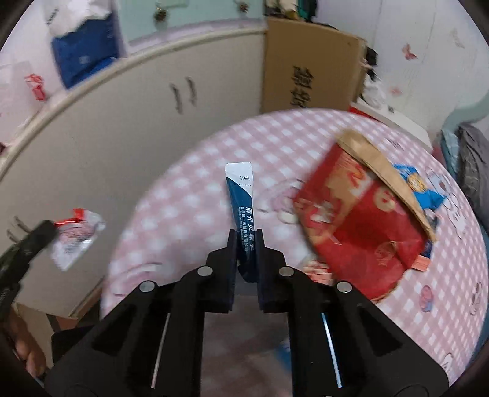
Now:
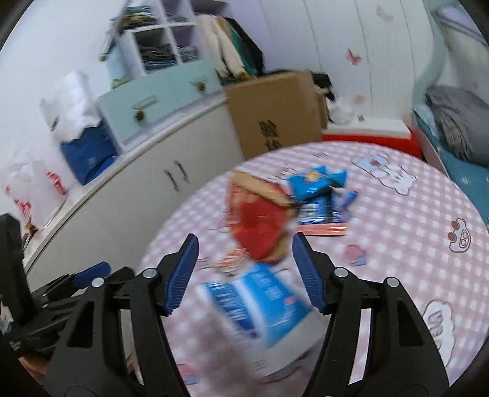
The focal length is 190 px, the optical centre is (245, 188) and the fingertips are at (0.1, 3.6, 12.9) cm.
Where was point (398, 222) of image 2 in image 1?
[454, 269]
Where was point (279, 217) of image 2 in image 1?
[416, 250]
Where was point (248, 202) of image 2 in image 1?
[381, 208]
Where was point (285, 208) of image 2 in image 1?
[425, 239]
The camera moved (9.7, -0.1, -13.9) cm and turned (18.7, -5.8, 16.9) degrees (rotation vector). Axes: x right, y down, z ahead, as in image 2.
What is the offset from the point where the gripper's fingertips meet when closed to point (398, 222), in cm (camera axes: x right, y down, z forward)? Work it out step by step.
In image 1: (454, 269)
Lens distortion: too large to triangulate
Estimated depth ≈ 18.9 cm
Right of the camera ≈ 20.6 cm
Down from the camera ≈ 4.6 cm
From the fingertips = (right, down, depth) - fingertips = (20.6, 4.6, 18.9) - (0.1, 3.6, 12.9) = (20.5, 1.0, 6.0) cm
Would the fingertips close on that exact spot? no
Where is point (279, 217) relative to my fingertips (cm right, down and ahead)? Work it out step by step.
In image 1: (416, 250)
Lens distortion: too large to triangulate
Estimated depth ≈ 19.7 cm
Right of the camera = (x - centre x) × depth / focal length = (279 - 245) × 19.7 / 190 = 3.5 cm
Down from the camera = (y - centre y) × depth / focal length = (217 - 188) × 19.7 / 190 = 3.0 cm
From the fingertips = (right, down, depth) - fingertips = (3.5, 3.0, 19.7) - (0.1, 3.6, 12.9) = (3.4, -0.6, 6.8) cm
Would the fingertips close on that exact spot? no
